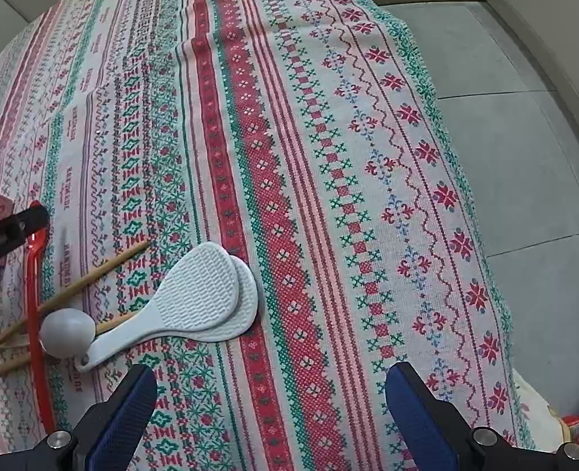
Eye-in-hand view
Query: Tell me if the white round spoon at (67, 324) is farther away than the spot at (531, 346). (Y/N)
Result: N
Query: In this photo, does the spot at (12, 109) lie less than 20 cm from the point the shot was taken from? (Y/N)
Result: N
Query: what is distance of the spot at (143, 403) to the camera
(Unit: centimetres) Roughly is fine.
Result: I'd estimate 10 cm.
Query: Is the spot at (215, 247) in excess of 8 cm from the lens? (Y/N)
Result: Y
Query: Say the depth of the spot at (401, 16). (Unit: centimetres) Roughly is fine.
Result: About 65 cm from the camera.
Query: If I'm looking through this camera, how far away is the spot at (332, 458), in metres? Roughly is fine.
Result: Roughly 0.15 m.
